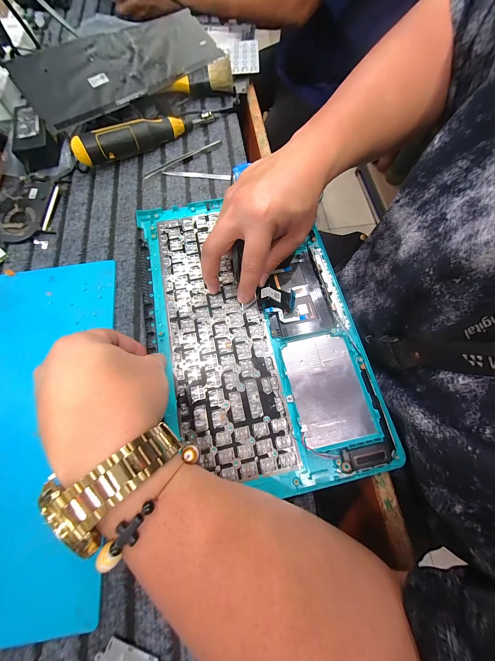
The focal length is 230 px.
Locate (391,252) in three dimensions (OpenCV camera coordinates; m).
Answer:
(0.158, -0.085, 0.257)

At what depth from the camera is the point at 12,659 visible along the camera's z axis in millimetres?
184

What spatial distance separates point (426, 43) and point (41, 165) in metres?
0.502

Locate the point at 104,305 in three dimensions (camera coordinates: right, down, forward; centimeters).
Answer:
(-17.1, -2.9, 28.0)

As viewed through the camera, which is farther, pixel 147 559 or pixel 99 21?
pixel 99 21

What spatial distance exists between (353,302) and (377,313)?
46 millimetres

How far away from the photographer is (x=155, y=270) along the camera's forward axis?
29.5 cm

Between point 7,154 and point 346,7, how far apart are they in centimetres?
78.0

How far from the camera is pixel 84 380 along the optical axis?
14.3cm

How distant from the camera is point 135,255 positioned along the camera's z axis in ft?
1.005

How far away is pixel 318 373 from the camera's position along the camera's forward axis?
0.251 meters

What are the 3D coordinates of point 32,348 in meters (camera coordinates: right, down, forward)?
(-0.242, 0.020, 0.264)

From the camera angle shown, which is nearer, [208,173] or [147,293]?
[147,293]

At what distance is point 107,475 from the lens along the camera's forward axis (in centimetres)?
11.5

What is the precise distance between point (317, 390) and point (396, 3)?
967mm

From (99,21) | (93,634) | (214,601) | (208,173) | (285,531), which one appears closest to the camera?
(214,601)

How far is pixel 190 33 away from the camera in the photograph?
1.341ft

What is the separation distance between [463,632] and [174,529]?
0.160 m

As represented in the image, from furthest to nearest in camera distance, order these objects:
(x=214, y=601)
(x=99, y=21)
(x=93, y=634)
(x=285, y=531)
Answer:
(x=99, y=21) → (x=93, y=634) → (x=285, y=531) → (x=214, y=601)

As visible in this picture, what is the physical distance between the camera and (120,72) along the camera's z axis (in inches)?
14.88

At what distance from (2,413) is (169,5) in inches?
31.88

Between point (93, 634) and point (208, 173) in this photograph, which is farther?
point (208, 173)

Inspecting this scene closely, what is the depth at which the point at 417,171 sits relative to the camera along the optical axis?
233 millimetres
